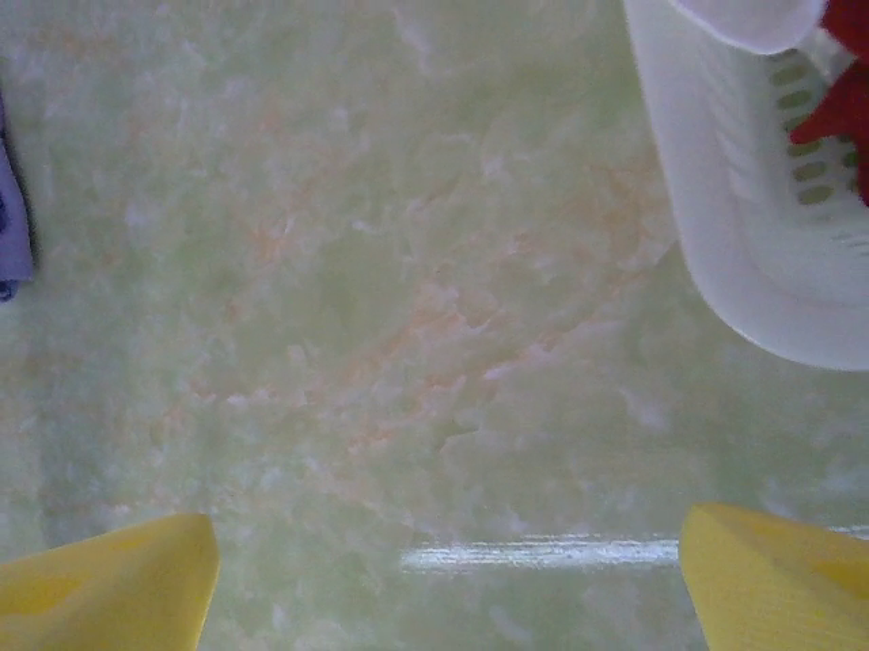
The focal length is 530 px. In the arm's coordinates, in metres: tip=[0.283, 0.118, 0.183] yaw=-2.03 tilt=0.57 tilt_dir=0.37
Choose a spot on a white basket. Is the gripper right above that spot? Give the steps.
White basket: at (761, 257)
Where the gripper would land: (602, 380)
Offset right in the image ~ 0.056 m
Offset up in the image ~ 0.050 m
Image right, in the arm's axes = (cos(yaw), sin(yaw)) = (cos(-2.03), sin(-2.03)) = (-0.443, -0.896)
Image up, in the arm's axes = (-sin(yaw), cos(yaw)) = (0.896, -0.443)
Move = offset right * image right + offset up * image up = 0.056 * (-0.443, -0.896) + 0.050 * (0.896, -0.443) = (0.020, -0.072) m
Target = tip + move = (0.283, 0.118) + (0.020, -0.072) = (0.303, 0.046) m
Distance to move = sqrt(0.020**2 + (-0.072)**2) = 0.075 m
Lined up (within 0.02 m)? 0.075 >= 0.02, so no
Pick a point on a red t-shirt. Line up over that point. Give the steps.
Red t-shirt: at (843, 115)
Where the gripper would land: (602, 380)
Offset right in the image ~ 0.084 m
Offset up in the image ~ 0.097 m
Image right, in the arm's axes = (cos(yaw), sin(yaw)) = (cos(-2.03), sin(-2.03)) = (-0.443, -0.896)
Image up, in the arm's axes = (-sin(yaw), cos(yaw)) = (0.896, -0.443)
Move = offset right * image right + offset up * image up = 0.084 * (-0.443, -0.896) + 0.097 * (0.896, -0.443) = (0.050, -0.118) m
Target = tip + move = (0.283, 0.118) + (0.050, -0.118) = (0.333, 0.000) m
Distance to move = sqrt(0.050**2 + (-0.118)**2) = 0.128 m
Lined up before moving (within 0.02 m)? 0.128 >= 0.02, so no
